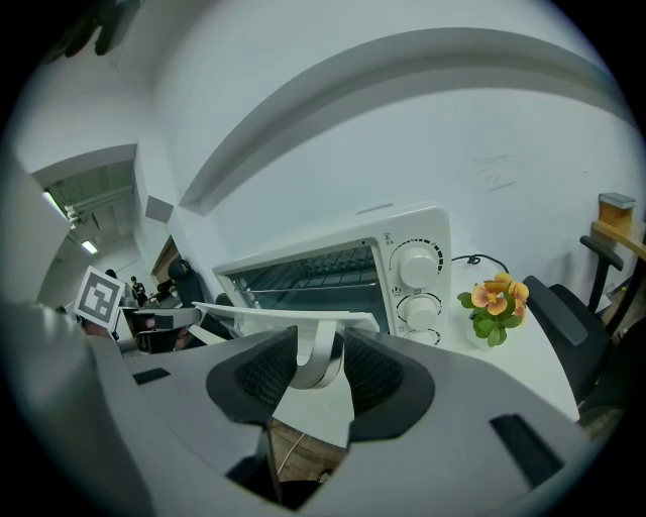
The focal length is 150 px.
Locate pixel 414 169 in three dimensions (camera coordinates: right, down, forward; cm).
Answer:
(32.0, -29.5, 44.0)

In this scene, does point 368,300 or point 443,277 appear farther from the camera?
point 368,300

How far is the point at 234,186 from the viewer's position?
76.1 cm

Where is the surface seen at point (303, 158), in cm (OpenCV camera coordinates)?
(-7.6, -39.9, 56.8)

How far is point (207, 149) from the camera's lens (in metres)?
0.539

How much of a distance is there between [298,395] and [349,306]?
22.9 centimetres

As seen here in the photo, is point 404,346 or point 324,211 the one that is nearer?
point 404,346

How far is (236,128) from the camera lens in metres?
0.462

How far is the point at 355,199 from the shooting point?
564mm

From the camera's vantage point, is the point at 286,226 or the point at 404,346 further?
the point at 286,226

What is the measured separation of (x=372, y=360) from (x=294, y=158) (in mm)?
709

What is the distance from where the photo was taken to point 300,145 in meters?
0.551

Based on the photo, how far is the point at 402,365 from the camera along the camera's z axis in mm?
56

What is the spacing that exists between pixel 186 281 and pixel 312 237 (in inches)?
54.45

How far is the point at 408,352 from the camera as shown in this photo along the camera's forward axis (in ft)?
0.211

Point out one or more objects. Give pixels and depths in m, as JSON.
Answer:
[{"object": "rack", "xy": [314, 268], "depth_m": 0.516}]

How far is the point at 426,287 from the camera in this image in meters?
0.144

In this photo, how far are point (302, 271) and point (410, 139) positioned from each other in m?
0.597
